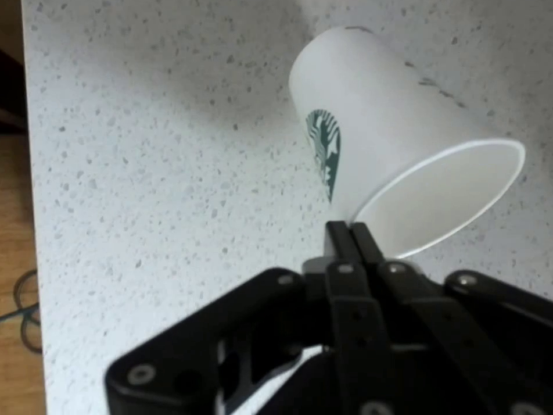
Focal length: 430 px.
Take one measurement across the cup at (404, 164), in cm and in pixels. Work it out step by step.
Real span ≈ 10.9 cm
Edge pixels: (289, 78), (475, 218)
Span in the image = √((475 - 289)² + (218 - 78)²) = 233 px
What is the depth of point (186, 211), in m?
0.253
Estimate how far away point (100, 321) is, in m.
0.249
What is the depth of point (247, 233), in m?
0.258
